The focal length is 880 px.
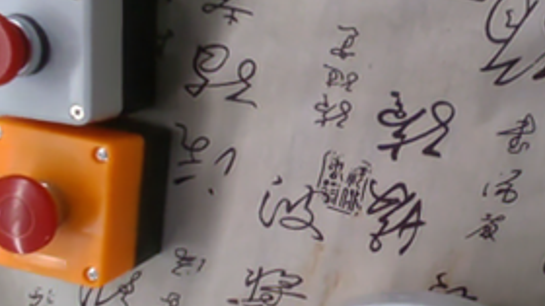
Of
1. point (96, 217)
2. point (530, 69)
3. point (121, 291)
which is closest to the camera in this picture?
point (530, 69)

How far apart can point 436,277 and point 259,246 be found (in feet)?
0.341

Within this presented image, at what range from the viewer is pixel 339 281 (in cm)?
49.4

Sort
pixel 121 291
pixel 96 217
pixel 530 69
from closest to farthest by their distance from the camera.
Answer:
pixel 530 69 → pixel 96 217 → pixel 121 291

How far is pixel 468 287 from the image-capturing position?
18.37 inches

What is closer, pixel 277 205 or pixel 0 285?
pixel 277 205

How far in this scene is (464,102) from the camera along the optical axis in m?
0.449

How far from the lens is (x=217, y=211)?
513mm

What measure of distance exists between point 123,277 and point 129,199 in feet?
0.255

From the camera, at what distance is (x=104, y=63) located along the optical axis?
1.517ft

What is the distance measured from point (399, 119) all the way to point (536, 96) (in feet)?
0.239

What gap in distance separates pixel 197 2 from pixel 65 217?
0.437 feet

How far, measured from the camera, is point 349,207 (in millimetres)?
484

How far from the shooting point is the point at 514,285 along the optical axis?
0.456 metres

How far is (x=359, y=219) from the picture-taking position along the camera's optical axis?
483 millimetres

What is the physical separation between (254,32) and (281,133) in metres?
0.056

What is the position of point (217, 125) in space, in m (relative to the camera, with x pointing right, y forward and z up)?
(-0.030, 0.502, 0.015)

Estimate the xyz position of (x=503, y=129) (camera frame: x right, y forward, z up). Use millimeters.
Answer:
(119, 446, 13)

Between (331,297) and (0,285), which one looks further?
(0,285)

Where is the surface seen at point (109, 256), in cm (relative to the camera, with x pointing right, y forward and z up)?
(-8.4, 47.8, -5.4)

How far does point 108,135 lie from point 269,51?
9.4cm

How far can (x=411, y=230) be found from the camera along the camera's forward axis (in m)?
0.472
